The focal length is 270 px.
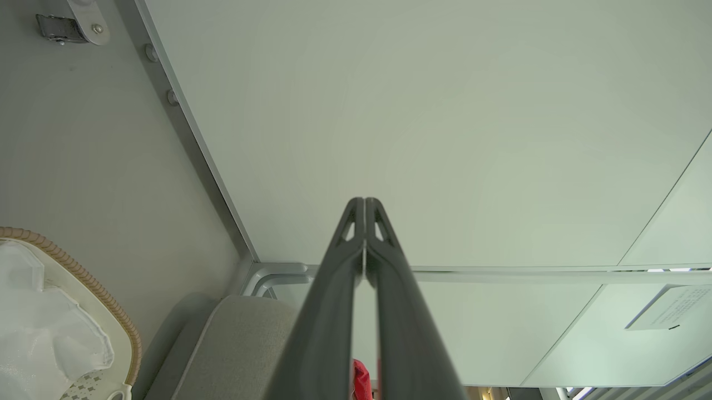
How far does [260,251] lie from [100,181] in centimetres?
46.6

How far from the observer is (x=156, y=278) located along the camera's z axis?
0.577 metres

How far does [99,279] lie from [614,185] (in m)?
1.064

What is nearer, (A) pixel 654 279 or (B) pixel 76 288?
(B) pixel 76 288

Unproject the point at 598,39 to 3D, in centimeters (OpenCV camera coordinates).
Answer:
(40.9, -25.7, 43.4)

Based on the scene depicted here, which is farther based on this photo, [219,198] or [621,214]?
[219,198]

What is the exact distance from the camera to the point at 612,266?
0.742 metres

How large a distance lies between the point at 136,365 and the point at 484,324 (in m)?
1.023

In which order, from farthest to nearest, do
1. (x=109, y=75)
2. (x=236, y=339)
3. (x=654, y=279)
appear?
1. (x=654, y=279)
2. (x=236, y=339)
3. (x=109, y=75)

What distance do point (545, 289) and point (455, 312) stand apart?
30.3 centimetres

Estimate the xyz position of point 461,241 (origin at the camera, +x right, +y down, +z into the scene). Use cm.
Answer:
(29.7, 14.4, 76.0)

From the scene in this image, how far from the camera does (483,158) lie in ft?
1.955

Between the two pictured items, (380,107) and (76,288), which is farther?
(380,107)

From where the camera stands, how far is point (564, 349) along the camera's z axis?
3.353 ft

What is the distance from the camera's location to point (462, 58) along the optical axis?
48.2 centimetres

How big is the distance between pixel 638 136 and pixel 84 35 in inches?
39.41

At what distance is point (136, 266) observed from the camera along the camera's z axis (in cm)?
53.0

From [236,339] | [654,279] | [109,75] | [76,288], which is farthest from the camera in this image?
[654,279]

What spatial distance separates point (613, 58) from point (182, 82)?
82.3 centimetres

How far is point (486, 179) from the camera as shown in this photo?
2.055ft

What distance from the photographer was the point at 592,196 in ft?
2.016

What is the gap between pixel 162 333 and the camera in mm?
584

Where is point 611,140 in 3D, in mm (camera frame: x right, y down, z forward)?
(523, -104, 532)
